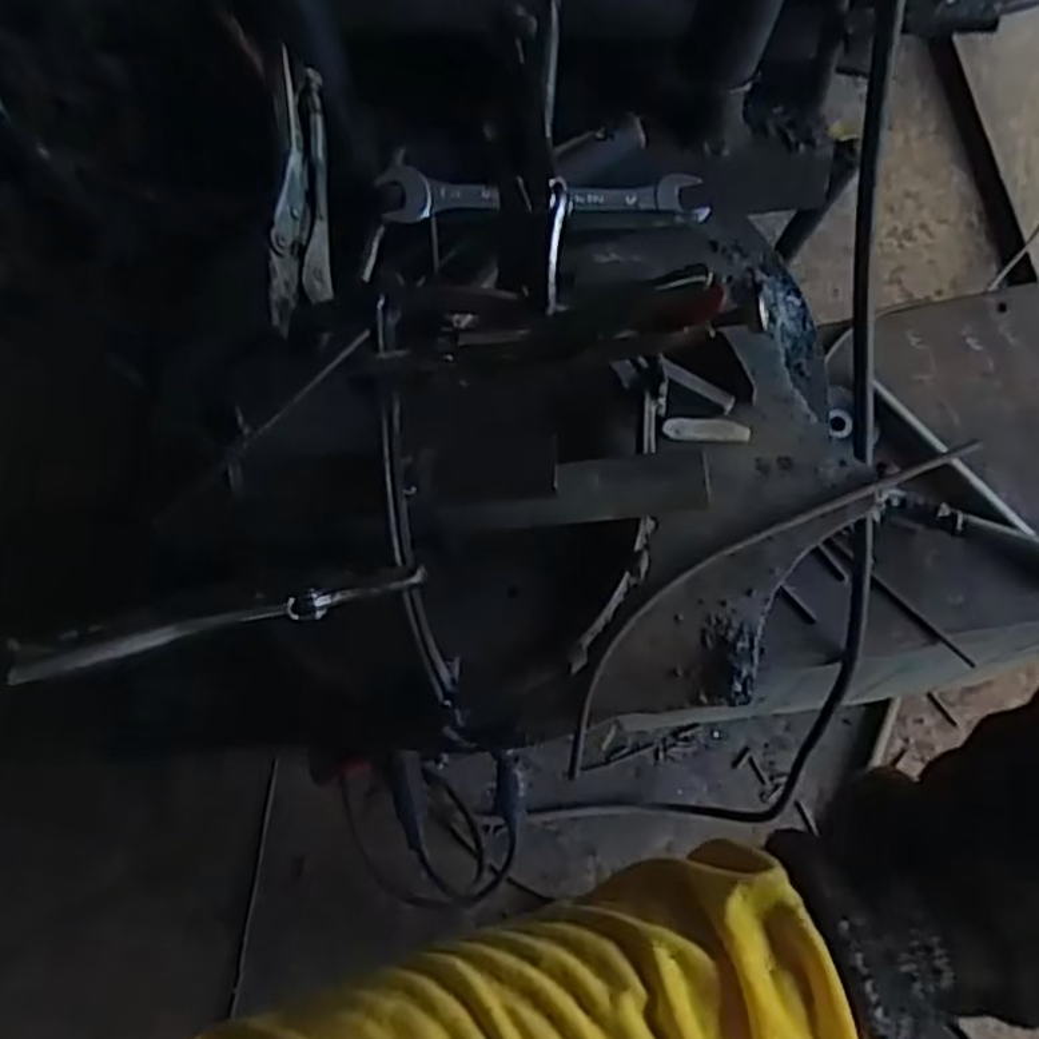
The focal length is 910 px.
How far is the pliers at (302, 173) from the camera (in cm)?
47.3
